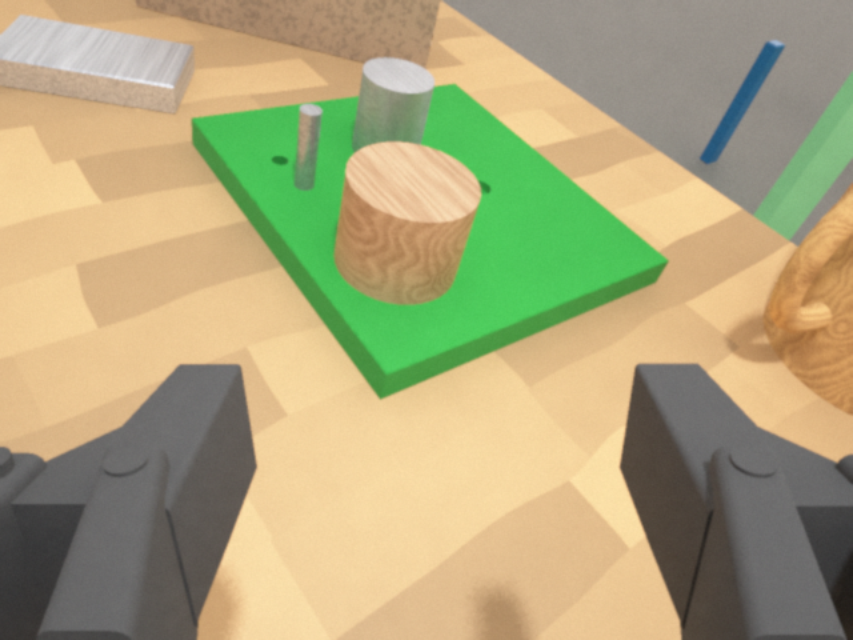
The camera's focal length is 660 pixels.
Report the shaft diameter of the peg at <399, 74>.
3.1 cm
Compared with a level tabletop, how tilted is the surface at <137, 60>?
0°
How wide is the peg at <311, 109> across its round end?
0.8 cm
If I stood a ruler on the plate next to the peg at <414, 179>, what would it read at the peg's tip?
3.7 cm
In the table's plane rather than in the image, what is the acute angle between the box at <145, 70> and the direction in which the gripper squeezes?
3°
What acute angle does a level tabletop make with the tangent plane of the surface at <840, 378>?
85°
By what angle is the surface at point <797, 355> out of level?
85°
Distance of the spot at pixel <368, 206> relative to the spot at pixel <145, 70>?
16.8 cm
